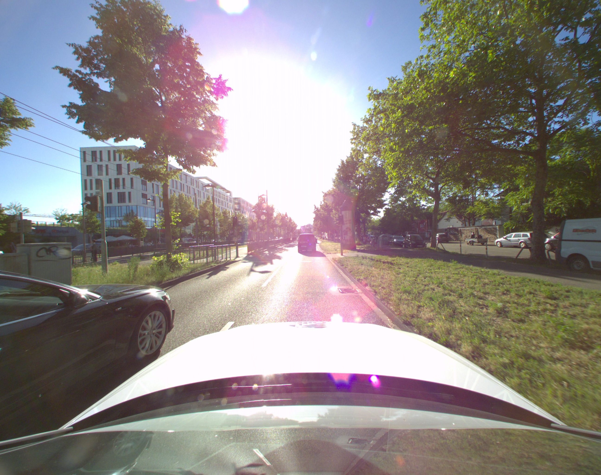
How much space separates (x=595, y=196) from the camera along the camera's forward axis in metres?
18.9

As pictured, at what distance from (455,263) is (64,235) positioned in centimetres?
7289

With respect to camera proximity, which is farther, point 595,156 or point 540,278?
point 595,156

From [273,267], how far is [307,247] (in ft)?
29.3

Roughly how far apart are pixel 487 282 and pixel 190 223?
104 ft

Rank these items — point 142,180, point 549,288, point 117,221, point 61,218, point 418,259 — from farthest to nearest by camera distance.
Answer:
point 61,218 > point 117,221 > point 418,259 > point 142,180 > point 549,288

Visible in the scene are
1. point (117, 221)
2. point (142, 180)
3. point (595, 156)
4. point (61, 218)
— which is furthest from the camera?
point (61, 218)

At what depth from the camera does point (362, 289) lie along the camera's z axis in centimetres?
622

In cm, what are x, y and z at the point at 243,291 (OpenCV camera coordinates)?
(-185, 165, 680)

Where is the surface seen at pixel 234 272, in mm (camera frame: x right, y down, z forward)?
(-3216, 1642, 10283)

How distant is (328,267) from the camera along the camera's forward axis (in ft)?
37.9

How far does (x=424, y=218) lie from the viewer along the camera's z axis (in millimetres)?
48523

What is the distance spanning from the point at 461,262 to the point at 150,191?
71707 mm

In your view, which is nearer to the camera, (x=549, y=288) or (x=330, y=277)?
(x=549, y=288)

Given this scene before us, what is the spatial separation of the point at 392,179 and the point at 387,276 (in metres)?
5.21

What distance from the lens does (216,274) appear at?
9658mm

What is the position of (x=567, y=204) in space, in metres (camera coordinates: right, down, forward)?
(20.21, -2.39, 17.32)

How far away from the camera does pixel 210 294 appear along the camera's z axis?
248 inches

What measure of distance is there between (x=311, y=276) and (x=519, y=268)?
771cm

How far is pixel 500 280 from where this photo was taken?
19.4 feet

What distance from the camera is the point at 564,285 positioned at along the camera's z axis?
4.96 meters

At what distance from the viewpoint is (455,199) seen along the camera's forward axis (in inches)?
1277

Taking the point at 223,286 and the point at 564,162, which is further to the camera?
the point at 564,162
